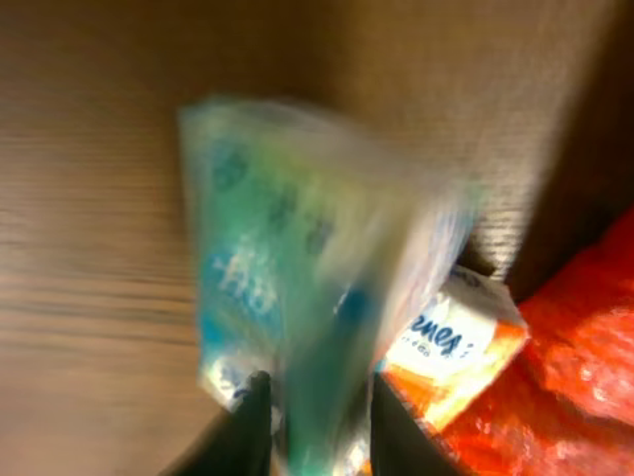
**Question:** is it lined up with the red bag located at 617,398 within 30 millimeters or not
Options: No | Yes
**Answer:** No

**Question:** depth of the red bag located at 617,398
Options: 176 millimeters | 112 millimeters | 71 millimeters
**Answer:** 112 millimeters

